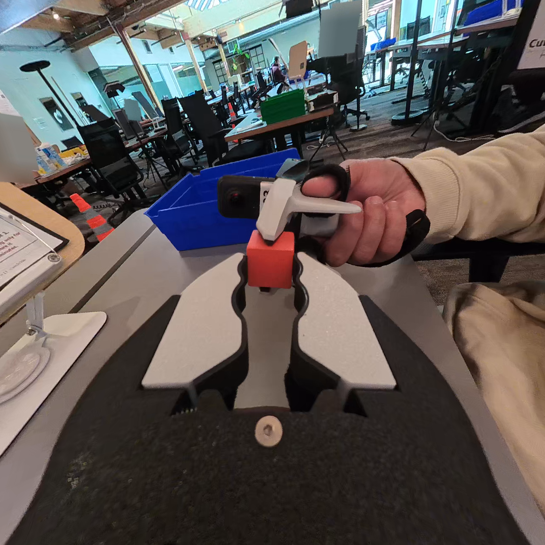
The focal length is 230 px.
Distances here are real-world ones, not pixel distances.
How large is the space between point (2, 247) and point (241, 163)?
436 millimetres

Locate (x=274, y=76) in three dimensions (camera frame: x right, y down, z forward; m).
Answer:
(0.041, -3.339, 3.895)

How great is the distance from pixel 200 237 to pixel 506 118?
9.839ft

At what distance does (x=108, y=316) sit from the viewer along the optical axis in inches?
15.58

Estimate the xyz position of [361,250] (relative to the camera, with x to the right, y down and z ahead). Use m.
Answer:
(0.075, -0.018, 0.193)

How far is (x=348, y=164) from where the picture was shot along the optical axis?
0.196m

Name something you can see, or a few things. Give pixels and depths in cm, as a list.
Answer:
- white sign [534, 44]: 43.5 cm
- framed sheet [23, 236]: 30.0 cm

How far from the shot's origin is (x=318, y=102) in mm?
1469

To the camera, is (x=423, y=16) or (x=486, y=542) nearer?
(x=486, y=542)

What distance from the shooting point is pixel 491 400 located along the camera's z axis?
24.3cm

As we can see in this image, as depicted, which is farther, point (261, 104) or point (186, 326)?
point (261, 104)

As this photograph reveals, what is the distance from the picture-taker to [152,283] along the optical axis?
0.438 metres

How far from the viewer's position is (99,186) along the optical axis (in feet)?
8.316

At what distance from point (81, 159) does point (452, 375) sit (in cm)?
323.2

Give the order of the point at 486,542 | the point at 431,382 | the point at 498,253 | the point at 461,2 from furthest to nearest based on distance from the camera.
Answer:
1. the point at 461,2
2. the point at 498,253
3. the point at 431,382
4. the point at 486,542

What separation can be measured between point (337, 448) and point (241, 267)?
0.269 ft

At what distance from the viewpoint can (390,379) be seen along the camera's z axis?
0.207 ft

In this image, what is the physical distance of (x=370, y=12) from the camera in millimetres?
4723
